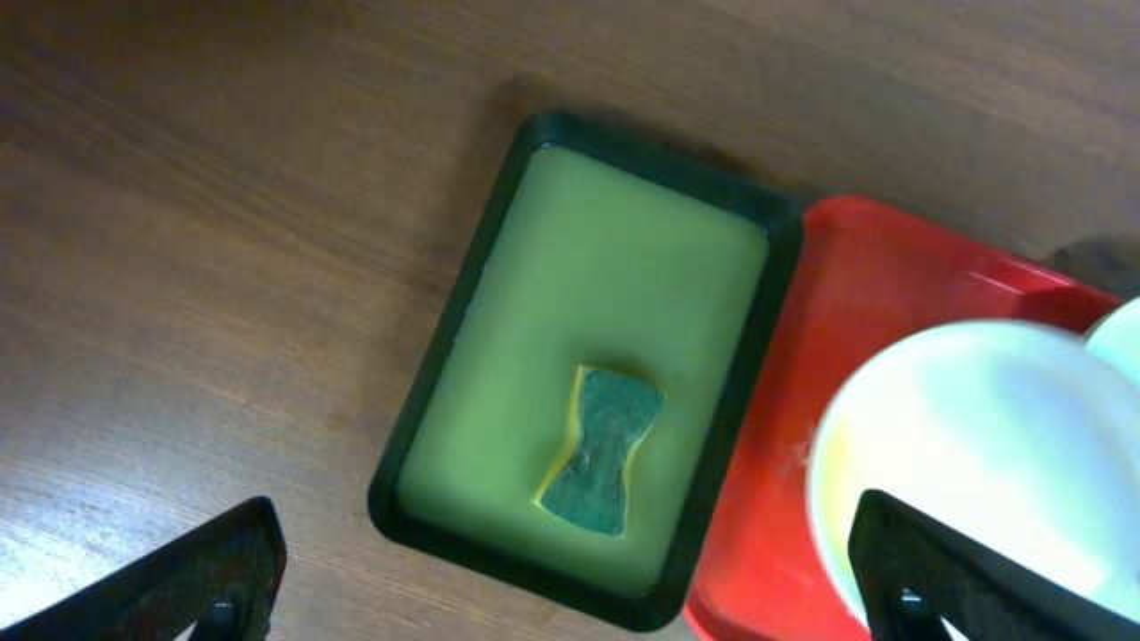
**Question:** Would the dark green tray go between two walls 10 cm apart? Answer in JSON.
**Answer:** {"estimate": false}

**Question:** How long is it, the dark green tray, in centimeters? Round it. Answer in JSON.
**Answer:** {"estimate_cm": 28}

